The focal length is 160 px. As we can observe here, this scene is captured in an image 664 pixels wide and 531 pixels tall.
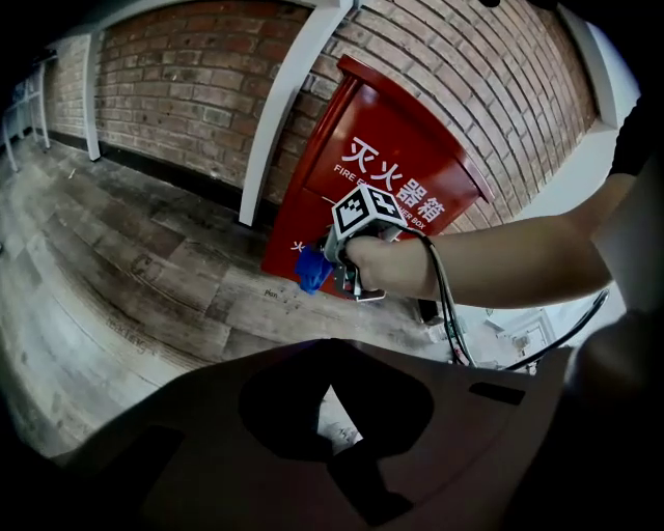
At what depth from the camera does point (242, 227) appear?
0.53m

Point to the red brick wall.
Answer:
[187,83]

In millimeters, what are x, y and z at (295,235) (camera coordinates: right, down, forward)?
(-84, -68, 363)

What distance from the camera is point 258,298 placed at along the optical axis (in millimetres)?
431

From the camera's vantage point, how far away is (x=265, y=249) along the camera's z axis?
0.53 meters

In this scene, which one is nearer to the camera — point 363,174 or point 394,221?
point 394,221

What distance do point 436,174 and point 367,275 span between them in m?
0.22

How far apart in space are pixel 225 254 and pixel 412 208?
530 millimetres

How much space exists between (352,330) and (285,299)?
0.25 meters

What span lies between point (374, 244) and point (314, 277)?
0.587ft

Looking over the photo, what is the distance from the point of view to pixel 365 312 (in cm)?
60.0

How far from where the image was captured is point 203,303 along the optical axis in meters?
0.34

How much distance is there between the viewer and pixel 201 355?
28.1 centimetres

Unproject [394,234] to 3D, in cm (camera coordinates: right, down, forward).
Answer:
(10.2, -4.8, 23.7)

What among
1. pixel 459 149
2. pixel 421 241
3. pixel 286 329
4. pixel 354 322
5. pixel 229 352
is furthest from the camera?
pixel 354 322

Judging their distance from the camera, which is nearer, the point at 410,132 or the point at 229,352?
the point at 410,132

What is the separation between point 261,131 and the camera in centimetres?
30.3

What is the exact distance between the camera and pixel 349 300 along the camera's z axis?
0.59 metres
